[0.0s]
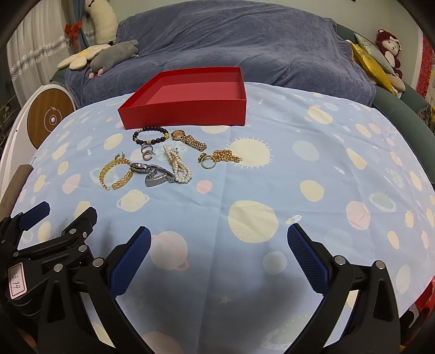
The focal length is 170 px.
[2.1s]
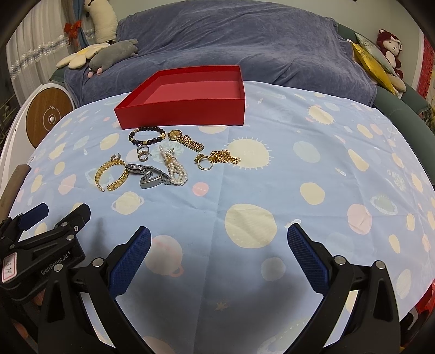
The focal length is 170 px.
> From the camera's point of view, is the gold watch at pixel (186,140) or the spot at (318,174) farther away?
The gold watch at pixel (186,140)
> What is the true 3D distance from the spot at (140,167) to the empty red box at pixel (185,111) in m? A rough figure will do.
Around 0.12 m
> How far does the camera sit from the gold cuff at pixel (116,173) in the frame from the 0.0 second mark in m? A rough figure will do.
Around 0.22 m
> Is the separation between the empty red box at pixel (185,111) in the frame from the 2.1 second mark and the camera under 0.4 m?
Yes
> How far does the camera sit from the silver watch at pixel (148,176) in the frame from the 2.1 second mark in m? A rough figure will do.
Around 0.21 m
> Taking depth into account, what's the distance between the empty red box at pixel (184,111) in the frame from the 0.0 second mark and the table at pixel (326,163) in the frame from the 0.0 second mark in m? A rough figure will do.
Around 0.25 m
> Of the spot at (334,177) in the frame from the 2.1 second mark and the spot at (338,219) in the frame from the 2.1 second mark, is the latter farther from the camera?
No
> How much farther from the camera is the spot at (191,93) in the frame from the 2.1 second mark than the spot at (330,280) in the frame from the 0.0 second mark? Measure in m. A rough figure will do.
0.32 m
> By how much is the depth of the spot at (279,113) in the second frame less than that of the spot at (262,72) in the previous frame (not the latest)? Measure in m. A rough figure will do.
0.44 m
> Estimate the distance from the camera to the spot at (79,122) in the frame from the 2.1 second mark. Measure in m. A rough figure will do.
Around 0.35 m
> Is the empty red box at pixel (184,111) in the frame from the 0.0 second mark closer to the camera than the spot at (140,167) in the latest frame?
No
